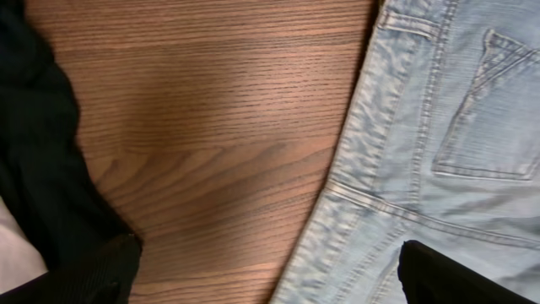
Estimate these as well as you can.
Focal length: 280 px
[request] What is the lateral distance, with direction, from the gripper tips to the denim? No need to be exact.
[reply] right by 165mm
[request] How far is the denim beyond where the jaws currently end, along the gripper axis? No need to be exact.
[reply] 164mm
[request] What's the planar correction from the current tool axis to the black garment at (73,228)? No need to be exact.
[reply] left by 164mm / down by 84mm
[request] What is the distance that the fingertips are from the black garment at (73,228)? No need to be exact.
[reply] 212mm
